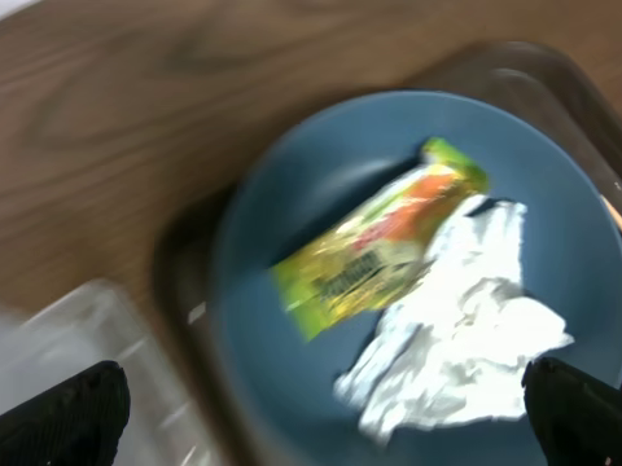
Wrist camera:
The 3D distance between the point at column 292, row 148 and the point at column 140, row 143 comes to 11.7 centimetres.
The camera sees the point at column 594, row 333 at a depth of 19.8 centimetres.
Measured from the camera, the farther of the point at column 241, row 410 and the point at column 35, row 444 is the point at column 241, row 410.
From where the picture was taken, the point at column 292, row 148 is about 22.2 centimetres away.
